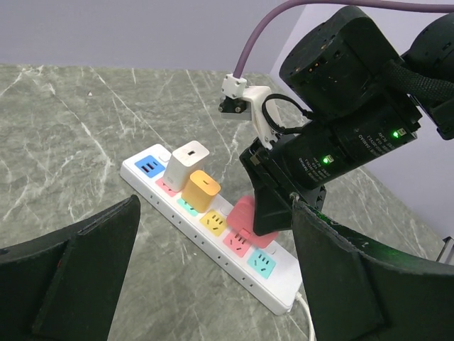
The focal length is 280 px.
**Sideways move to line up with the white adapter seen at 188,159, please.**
left by 2 in

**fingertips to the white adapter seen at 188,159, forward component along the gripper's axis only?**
roughly 7 in

